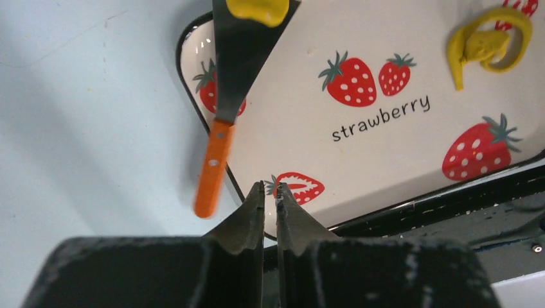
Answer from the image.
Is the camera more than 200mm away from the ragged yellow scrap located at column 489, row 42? Yes.
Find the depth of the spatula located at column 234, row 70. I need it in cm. 26.9cm.
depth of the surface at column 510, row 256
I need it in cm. 34.9cm.
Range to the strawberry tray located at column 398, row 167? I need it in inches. 12.4in.
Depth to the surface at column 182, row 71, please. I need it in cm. 27.5cm.
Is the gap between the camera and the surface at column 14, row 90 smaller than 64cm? Yes.
